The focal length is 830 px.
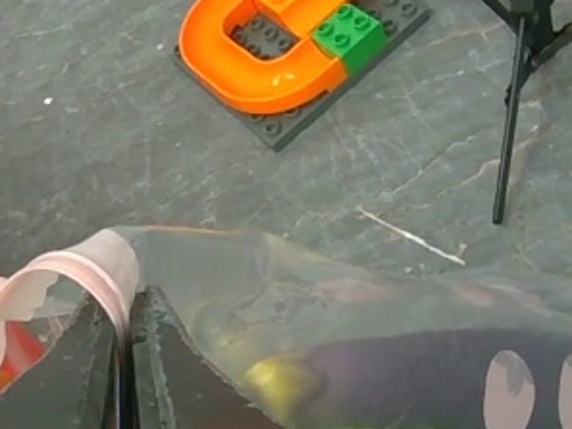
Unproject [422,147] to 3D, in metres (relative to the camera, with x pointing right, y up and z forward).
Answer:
(0.075, 0.038, 0.494)

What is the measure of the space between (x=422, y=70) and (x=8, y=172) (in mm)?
303

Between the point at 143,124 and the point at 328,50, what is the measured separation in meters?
0.143

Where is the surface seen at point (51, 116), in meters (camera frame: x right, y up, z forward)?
(-0.179, 0.075, 0.616)

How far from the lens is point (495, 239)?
0.452 m

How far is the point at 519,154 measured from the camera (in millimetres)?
472

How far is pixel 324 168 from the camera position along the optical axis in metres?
0.508

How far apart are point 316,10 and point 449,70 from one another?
90 millimetres

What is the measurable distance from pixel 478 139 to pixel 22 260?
30.2 centimetres

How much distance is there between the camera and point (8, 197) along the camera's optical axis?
1.924ft

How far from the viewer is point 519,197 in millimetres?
460

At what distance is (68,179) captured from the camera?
22.65 inches

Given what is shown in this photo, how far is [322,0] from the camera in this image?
53.7cm

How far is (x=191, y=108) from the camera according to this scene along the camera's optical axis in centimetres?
57.0

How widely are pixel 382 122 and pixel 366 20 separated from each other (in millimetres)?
62

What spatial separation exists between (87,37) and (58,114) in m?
0.076

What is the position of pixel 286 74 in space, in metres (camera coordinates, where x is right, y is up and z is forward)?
(-0.002, 0.088, 0.526)

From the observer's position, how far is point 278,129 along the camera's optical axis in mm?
525
